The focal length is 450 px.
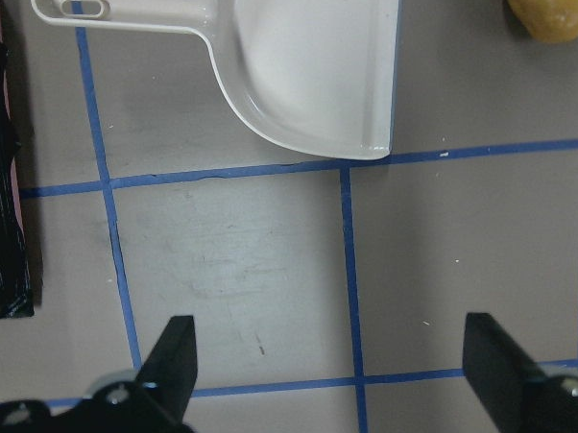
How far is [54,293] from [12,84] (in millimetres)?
214

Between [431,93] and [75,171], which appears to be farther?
[75,171]

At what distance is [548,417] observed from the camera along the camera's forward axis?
8.4 cm

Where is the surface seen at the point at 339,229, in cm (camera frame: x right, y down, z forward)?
(5.1, 1.4, 45.2)

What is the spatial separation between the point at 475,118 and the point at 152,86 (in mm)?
311

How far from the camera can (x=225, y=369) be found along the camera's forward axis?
48.9 cm

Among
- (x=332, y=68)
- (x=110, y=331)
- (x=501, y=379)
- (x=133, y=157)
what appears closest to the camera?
(x=501, y=379)

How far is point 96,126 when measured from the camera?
439 mm

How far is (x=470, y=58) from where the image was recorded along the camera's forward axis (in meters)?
0.414

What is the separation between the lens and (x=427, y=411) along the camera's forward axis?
1.612 feet

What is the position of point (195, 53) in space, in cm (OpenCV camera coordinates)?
(-8.8, -15.4, 42.2)

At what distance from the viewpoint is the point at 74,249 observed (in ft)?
1.531

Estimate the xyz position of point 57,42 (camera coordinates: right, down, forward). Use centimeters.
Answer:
(-21.9, -16.4, 42.4)

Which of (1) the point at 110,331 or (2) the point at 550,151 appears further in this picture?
(1) the point at 110,331

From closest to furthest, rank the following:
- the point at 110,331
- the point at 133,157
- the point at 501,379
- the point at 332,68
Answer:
the point at 501,379
the point at 332,68
the point at 133,157
the point at 110,331

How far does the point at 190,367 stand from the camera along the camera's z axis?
13.7 cm

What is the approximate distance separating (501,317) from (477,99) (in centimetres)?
22.6

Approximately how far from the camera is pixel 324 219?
45.1cm

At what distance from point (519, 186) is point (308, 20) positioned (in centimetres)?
25.9

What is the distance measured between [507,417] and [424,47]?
37.3cm

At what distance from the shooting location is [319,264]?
461 mm

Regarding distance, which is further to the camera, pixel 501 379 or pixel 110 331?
pixel 110 331

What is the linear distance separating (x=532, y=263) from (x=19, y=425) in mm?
472
